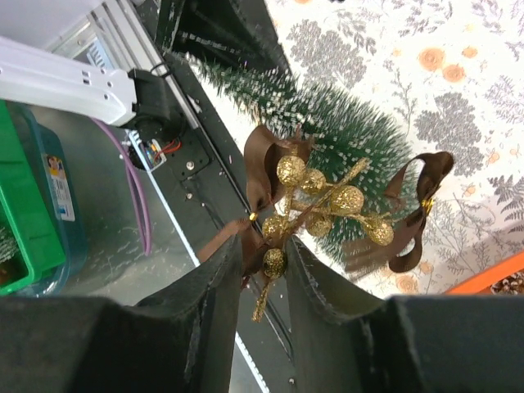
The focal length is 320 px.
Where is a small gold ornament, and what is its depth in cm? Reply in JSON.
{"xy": [291, 167], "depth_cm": 14.1}
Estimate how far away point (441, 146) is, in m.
0.49
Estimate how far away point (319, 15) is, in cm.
54.1
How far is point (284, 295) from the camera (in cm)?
52.6
